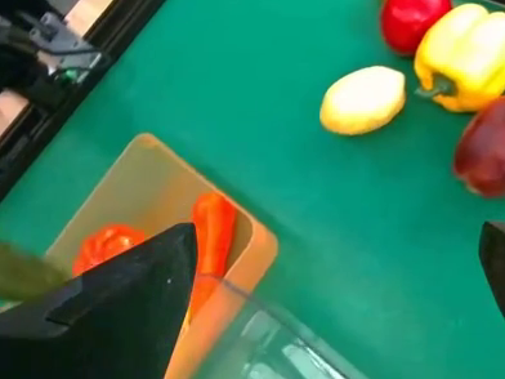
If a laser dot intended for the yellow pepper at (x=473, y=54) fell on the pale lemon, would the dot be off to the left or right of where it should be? left
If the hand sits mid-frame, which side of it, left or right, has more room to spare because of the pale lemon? left
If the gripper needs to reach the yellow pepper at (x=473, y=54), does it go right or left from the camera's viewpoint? right
